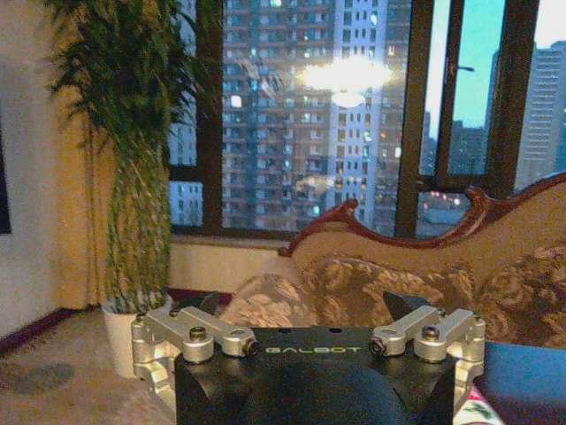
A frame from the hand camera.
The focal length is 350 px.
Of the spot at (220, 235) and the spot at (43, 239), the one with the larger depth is the spot at (220, 235).
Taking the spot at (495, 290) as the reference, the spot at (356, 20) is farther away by 0.88 m.
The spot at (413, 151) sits 2.26 m from the camera.
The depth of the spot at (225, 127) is 2.40 m.
